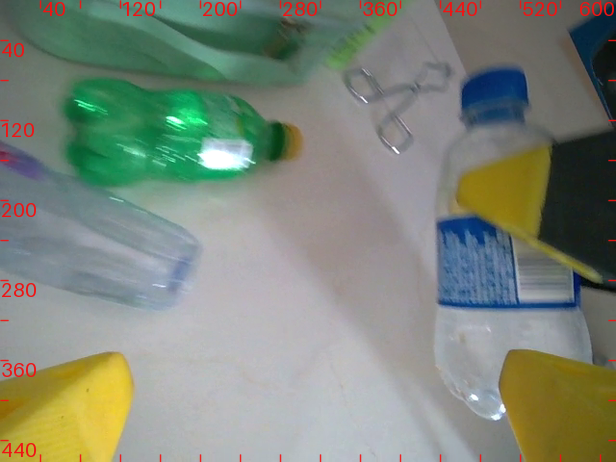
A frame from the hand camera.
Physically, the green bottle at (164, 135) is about 14.1 centimeters in length.
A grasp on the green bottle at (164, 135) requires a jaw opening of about 5.5 centimeters.
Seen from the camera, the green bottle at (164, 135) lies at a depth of 21.3 centimeters.
